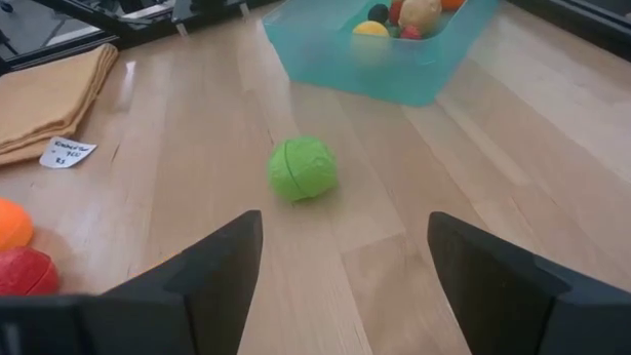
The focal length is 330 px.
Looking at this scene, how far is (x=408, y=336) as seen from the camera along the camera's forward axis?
0.584 ft

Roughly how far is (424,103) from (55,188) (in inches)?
14.52

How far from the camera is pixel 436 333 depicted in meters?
0.175

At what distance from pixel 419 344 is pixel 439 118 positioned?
0.190 meters

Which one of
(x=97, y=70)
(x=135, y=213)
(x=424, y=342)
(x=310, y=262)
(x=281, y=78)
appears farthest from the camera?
(x=97, y=70)

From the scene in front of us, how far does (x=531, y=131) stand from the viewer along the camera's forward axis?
26.3cm

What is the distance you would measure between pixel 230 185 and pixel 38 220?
185 mm

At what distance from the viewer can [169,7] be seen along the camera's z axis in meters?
0.577

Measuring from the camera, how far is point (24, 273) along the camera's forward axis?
0.735 ft

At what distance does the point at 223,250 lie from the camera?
0.074m

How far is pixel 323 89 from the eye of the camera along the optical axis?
0.353 meters

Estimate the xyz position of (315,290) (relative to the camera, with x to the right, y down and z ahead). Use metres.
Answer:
(0.000, 0.070, 0.208)

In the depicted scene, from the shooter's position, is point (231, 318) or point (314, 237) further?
point (314, 237)

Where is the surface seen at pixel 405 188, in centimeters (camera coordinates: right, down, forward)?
(6.8, 0.8, 25.1)

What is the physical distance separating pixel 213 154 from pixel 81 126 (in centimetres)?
20.9

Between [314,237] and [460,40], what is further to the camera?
[460,40]

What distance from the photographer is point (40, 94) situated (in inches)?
17.49
